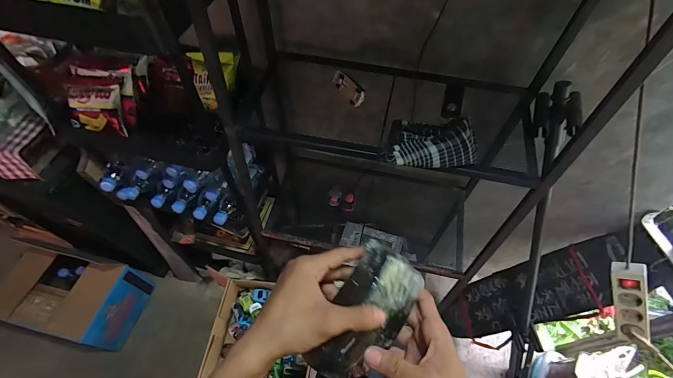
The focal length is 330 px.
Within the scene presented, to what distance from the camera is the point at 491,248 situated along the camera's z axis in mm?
732

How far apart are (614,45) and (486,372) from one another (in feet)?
4.016

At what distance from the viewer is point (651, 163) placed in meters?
0.748

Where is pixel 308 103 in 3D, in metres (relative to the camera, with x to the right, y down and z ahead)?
(-0.075, -0.233, 0.894)

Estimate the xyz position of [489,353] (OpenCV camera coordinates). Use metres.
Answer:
(0.617, 0.664, 1.334)

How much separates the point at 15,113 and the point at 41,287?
0.718 m

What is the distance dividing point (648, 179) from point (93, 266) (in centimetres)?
170.4

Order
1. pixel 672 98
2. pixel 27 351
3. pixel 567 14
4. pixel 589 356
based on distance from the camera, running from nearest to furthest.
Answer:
pixel 567 14 < pixel 672 98 < pixel 589 356 < pixel 27 351

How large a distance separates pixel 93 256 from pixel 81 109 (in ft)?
2.870

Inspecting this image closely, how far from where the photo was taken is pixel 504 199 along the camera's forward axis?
930 mm

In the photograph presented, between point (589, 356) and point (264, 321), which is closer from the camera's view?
point (264, 321)

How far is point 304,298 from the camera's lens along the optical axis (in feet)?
0.936

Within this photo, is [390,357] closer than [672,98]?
Yes

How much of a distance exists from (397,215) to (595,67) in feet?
3.488

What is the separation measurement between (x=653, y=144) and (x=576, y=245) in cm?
46.6

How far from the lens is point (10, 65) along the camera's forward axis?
0.689 metres

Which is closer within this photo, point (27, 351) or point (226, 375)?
point (226, 375)

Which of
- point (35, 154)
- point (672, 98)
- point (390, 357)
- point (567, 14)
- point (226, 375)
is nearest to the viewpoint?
point (226, 375)

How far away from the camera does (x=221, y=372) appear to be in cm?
26.9

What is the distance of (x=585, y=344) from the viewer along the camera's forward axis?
4.015 feet

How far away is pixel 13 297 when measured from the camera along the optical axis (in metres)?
1.145

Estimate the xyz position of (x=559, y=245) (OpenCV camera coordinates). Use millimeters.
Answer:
(729, 185, 1081)

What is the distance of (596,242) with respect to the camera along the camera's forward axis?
1.016 m
